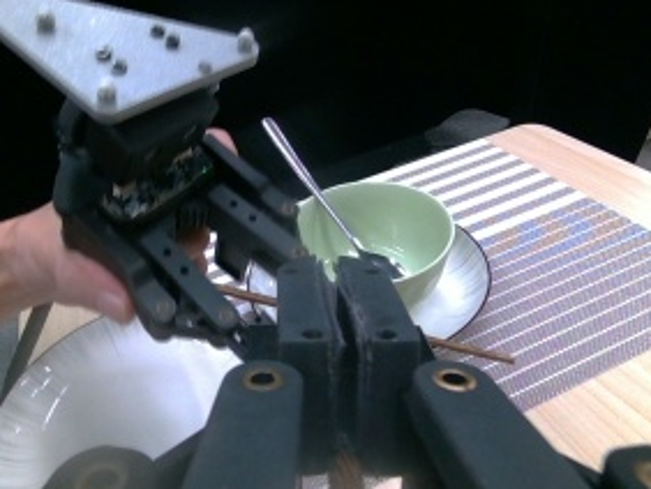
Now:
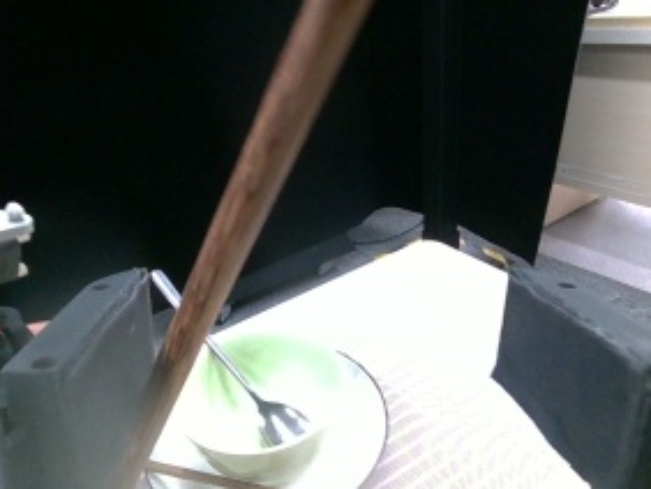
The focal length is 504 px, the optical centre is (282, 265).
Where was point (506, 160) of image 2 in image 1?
[618, 58]
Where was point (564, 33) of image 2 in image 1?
out of view
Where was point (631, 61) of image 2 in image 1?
out of view
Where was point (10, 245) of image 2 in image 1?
moved
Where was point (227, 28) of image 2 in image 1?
out of view
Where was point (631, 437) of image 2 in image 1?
on the gripper
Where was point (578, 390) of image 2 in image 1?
on the gripper
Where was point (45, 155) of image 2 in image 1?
hidden
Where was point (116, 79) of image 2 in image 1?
out of view
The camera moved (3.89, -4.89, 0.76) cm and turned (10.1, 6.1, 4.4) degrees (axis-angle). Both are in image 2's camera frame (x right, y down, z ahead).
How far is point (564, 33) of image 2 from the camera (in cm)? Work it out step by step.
Same point in image 1: out of view, so can't triangulate
Estimated depth ≈ 111.7 cm
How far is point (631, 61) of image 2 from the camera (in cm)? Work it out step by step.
Same point in image 1: out of view, so can't triangulate
Estimated depth ≈ 131.9 cm
